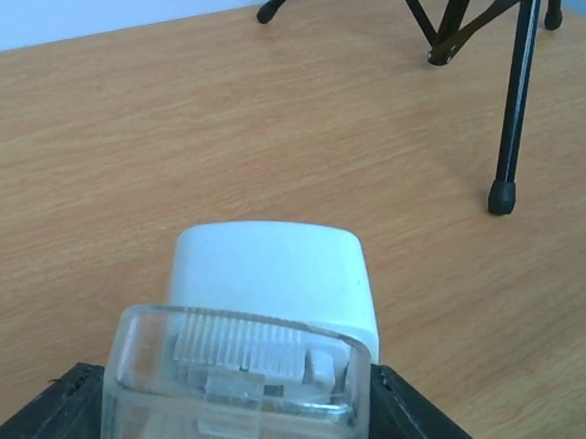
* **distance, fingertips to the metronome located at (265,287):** 2.4 cm
